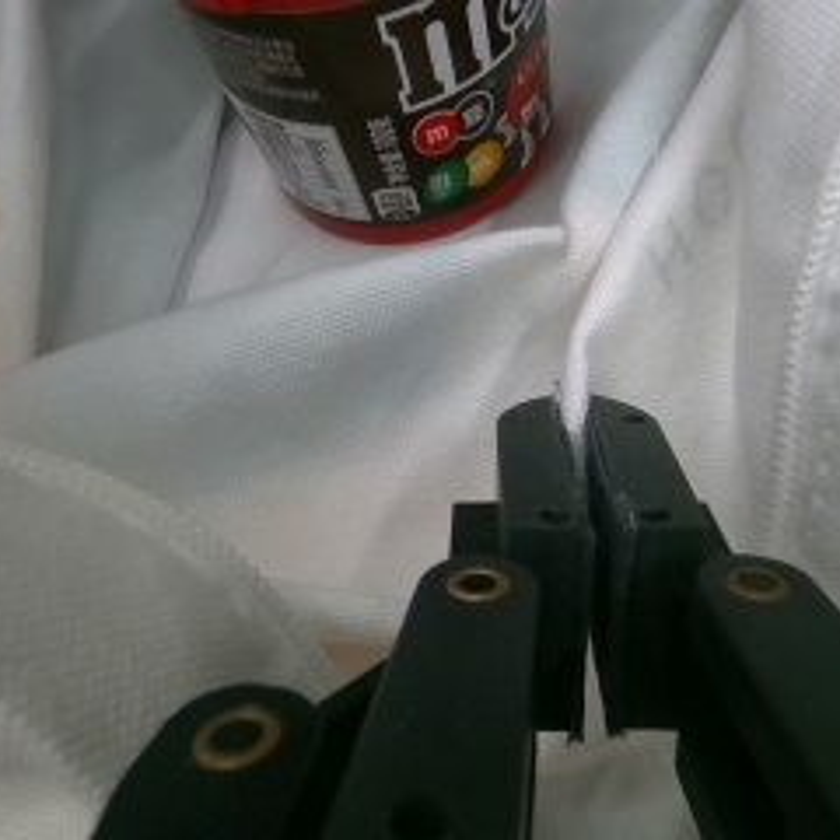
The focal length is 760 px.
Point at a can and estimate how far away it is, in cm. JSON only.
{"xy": [390, 92], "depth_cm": 12.4}
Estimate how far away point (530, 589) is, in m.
0.070
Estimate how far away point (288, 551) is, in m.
0.124
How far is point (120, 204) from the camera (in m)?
0.162
